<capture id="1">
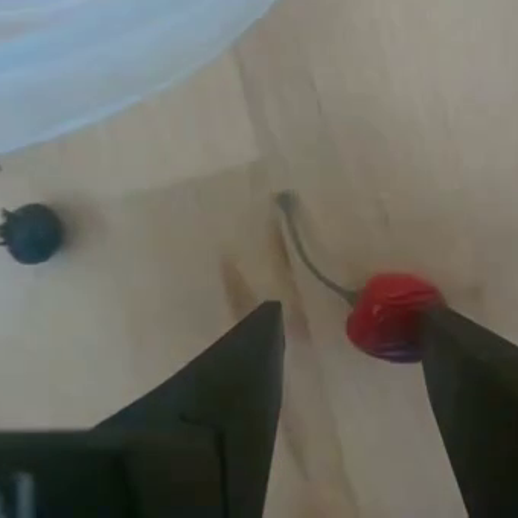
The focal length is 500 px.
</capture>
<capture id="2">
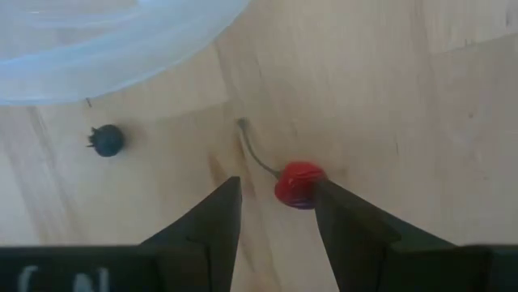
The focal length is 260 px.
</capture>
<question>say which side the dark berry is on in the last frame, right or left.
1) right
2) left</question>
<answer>2) left</answer>
